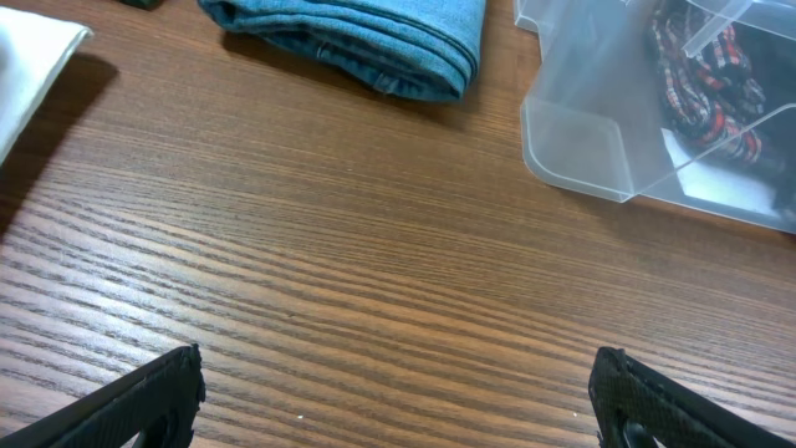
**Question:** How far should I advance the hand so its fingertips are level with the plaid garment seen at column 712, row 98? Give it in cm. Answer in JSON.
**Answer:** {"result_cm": 12.6}

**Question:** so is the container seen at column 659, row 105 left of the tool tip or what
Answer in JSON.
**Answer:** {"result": false}

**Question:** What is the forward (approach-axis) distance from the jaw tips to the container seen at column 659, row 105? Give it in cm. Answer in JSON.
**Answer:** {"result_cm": 13.4}

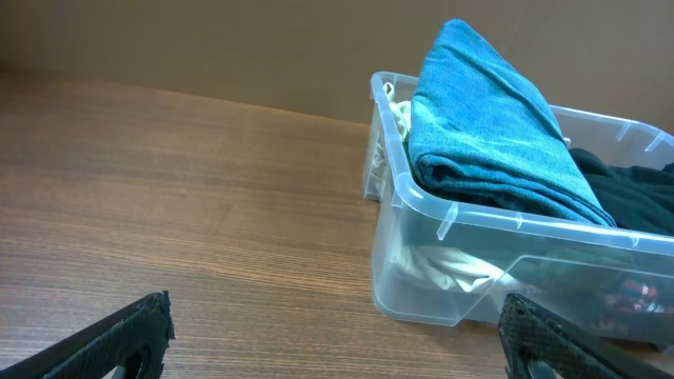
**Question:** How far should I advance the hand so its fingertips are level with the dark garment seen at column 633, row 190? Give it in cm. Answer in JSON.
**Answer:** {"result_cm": 24.1}

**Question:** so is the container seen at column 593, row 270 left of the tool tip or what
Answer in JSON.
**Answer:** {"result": false}

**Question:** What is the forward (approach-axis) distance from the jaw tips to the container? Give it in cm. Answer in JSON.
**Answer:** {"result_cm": 12.3}

